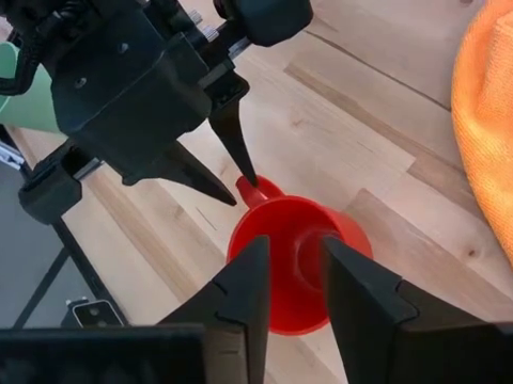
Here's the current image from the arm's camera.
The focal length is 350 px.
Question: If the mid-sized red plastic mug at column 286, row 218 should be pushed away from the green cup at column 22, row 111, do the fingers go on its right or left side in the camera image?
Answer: left

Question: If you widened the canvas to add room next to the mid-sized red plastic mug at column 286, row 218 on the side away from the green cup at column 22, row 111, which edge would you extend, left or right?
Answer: right

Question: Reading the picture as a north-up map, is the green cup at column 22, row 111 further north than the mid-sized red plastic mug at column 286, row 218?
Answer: yes

